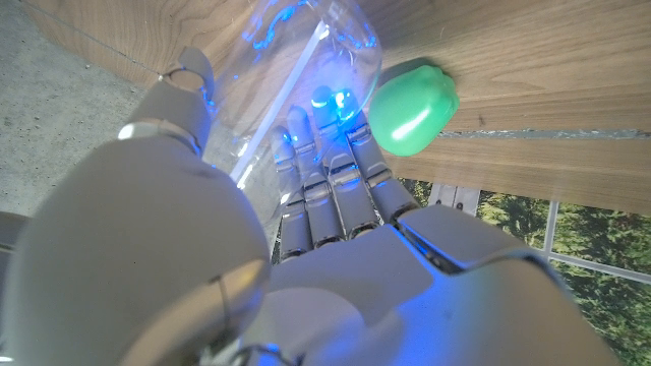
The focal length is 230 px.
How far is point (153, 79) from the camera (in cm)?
53.1
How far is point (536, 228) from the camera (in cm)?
41.3
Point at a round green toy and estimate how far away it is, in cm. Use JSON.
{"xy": [414, 103], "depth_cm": 19.3}
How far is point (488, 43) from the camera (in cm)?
16.2
